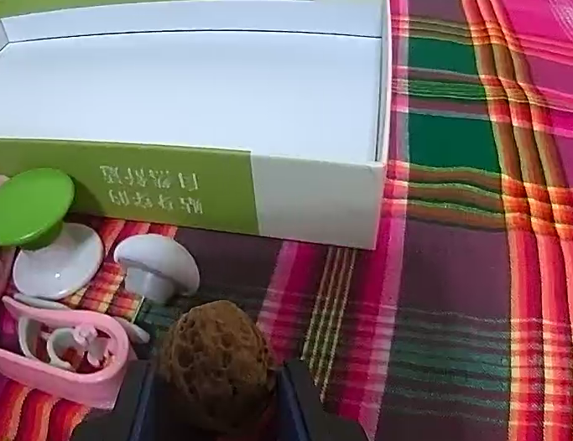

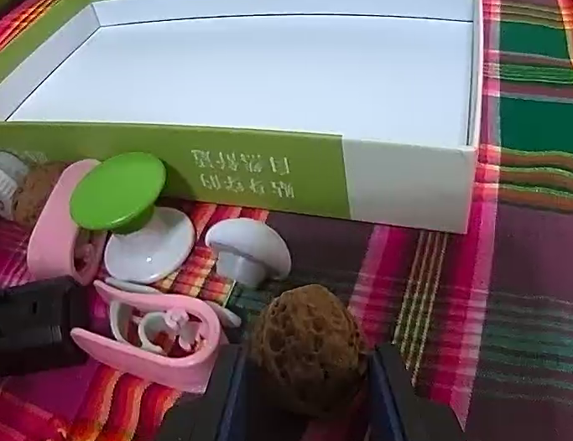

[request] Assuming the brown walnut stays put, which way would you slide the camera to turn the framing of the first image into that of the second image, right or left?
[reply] left
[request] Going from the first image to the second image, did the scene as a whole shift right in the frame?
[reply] yes
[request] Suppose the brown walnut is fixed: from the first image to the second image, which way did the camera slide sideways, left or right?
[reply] left
